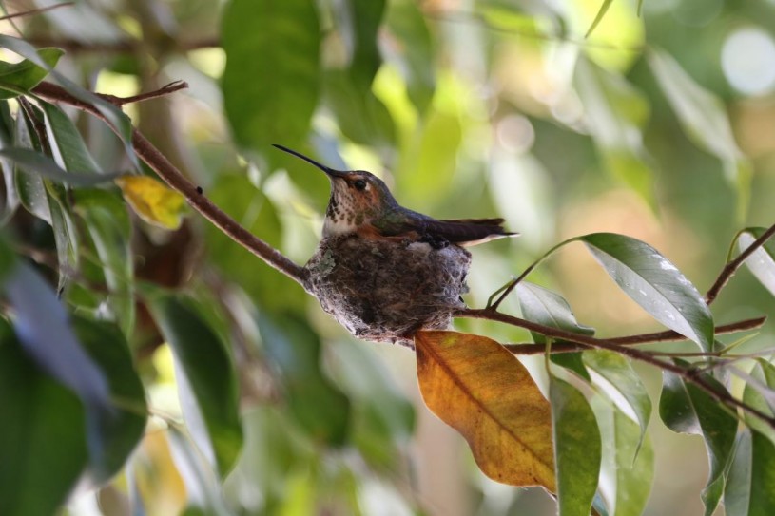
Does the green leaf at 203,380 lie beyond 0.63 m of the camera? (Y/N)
N
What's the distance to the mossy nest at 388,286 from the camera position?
0.392 m
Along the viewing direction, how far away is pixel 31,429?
0.271 m
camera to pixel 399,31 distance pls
0.549 m
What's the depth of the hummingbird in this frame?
0.451 m
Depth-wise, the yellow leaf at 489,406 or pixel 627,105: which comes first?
the yellow leaf at 489,406
